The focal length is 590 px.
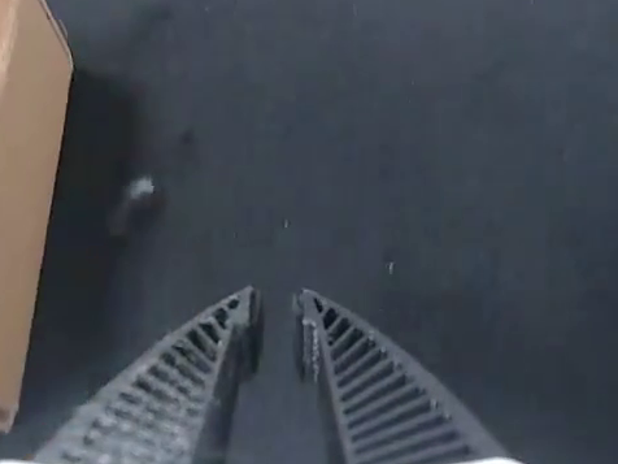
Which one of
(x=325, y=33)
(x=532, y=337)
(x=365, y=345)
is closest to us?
(x=365, y=345)

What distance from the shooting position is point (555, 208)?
0.675 feet

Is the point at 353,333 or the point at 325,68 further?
the point at 325,68

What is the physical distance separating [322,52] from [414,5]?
1.83 inches

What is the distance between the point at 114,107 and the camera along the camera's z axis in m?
0.243

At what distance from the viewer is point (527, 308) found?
19.6cm

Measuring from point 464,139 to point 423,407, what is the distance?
14.4cm

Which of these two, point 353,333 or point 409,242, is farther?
point 409,242

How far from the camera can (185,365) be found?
0.344 ft

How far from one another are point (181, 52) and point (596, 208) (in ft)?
0.577

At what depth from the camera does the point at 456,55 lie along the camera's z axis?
23.8cm

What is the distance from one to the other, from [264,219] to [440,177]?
6.7 centimetres

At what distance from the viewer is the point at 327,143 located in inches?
8.93

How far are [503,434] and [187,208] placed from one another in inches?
5.18

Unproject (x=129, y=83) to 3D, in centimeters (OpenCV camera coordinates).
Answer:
(-7.6, -6.3, 24.7)

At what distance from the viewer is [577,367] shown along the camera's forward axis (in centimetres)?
18.8

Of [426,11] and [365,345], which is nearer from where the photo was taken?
[365,345]

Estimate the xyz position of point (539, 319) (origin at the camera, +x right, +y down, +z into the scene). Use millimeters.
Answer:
(75, 28, 194)

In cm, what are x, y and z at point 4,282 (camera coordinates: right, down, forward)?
(-9.9, 1.6, 19.3)

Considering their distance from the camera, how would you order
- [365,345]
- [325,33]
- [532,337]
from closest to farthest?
1. [365,345]
2. [532,337]
3. [325,33]

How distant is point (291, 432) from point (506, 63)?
16.2 centimetres

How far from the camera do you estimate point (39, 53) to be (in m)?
0.227

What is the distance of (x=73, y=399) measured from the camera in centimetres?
19.6
